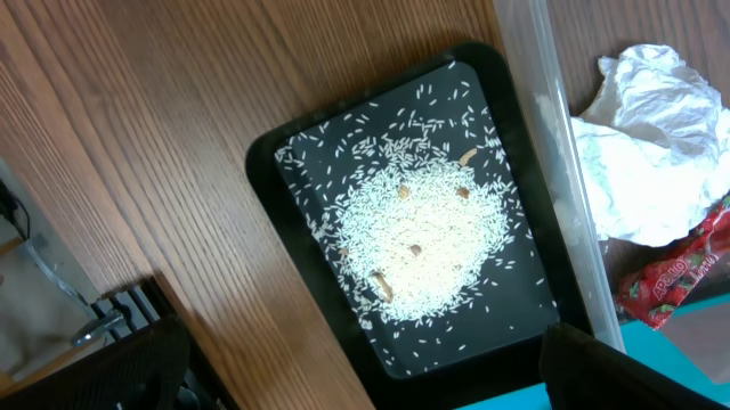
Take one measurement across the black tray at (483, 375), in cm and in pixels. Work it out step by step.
True span ≈ 20.9 cm
Opposite edges: (315, 297), (546, 191)
Span in the image = sqrt((546 - 315)^2 + (297 - 191)^2) = 254 px
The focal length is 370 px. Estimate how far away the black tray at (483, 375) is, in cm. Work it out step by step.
Distance = focal length * true span / span in the image = 370 * 20.9 / 254 = 30.4 cm
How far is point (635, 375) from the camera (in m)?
0.066
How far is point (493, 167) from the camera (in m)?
0.288
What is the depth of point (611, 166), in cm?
22.7
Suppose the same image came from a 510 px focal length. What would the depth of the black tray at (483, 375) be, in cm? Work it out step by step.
Distance = focal length * true span / span in the image = 510 * 20.9 / 254 = 42.0 cm
